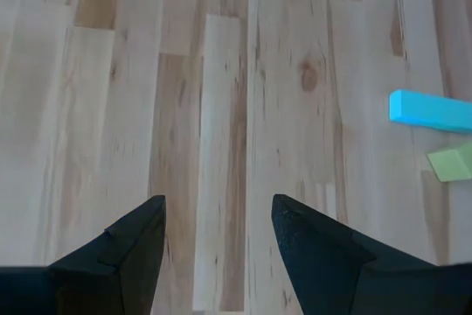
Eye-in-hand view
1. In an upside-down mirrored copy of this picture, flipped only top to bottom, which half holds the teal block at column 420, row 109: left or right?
Right.
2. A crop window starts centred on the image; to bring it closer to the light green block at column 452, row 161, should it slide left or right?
Right.
